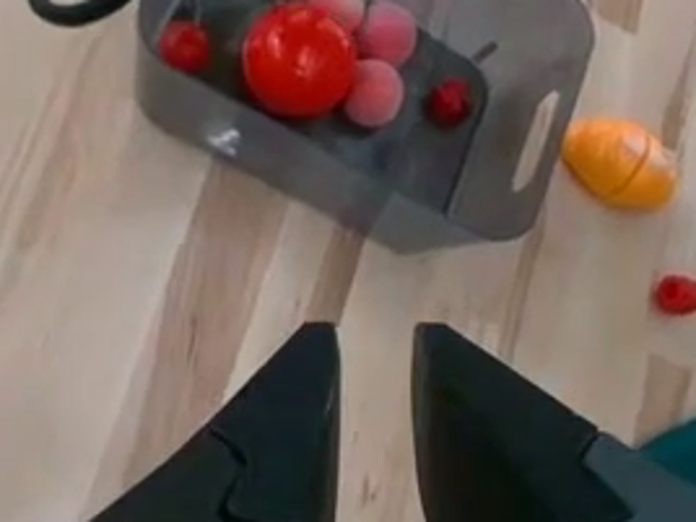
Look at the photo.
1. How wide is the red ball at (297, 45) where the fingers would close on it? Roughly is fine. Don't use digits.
Five centimetres.
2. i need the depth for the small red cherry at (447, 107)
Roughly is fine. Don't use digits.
Forty-five centimetres.
